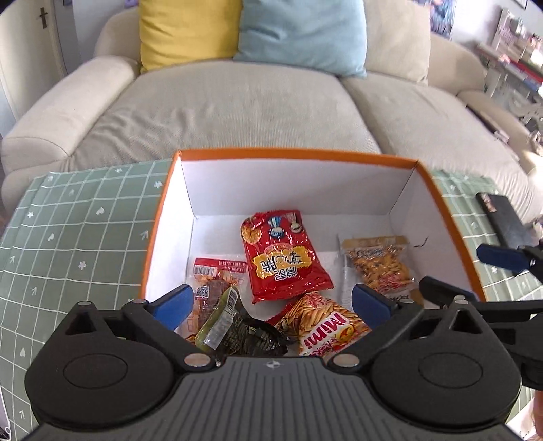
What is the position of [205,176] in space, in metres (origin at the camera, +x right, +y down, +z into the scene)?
(-0.078, -0.058, 0.281)

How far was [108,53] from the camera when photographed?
0.695 meters

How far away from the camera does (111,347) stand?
0.056m

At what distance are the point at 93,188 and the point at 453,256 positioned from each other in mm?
539

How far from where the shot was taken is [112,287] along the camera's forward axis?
0.269 m

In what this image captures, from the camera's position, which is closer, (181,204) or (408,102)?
(181,204)

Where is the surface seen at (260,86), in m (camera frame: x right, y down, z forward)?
(-0.033, -0.365, 0.587)

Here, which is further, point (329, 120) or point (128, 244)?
point (329, 120)

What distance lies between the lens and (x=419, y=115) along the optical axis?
59.4 cm

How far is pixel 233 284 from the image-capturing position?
0.921 feet

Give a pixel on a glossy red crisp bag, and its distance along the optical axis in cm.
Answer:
[287, 257], 28.1 cm

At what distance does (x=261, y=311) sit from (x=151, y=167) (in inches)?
12.22

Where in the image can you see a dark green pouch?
(234,329)

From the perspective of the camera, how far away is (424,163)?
0.486 m

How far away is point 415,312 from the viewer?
0.080 m

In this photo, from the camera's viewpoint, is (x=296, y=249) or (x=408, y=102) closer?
(x=296, y=249)

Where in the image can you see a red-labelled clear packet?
(217, 275)

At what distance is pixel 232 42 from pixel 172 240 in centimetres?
79.9

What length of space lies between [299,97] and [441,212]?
45.9 cm

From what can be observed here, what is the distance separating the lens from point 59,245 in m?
0.292
